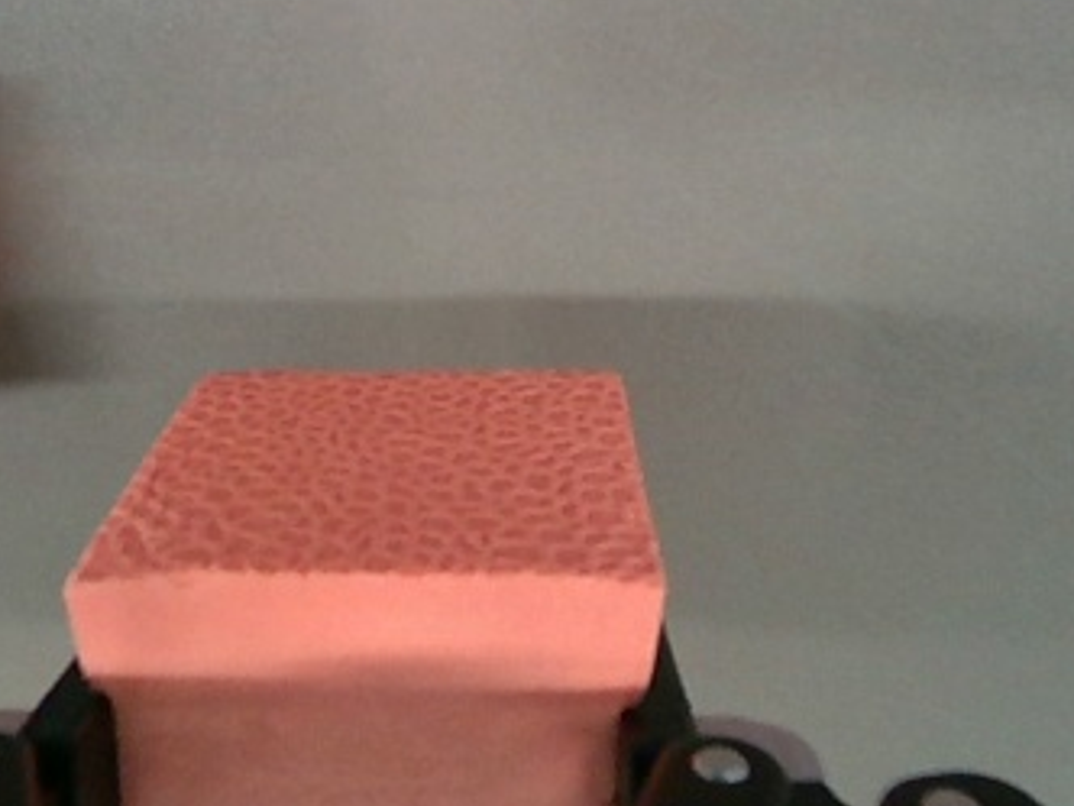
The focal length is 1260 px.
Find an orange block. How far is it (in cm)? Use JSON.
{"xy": [363, 603], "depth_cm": 12.8}
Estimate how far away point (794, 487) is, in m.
0.242
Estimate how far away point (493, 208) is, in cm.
23.4
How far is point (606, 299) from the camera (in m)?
0.236
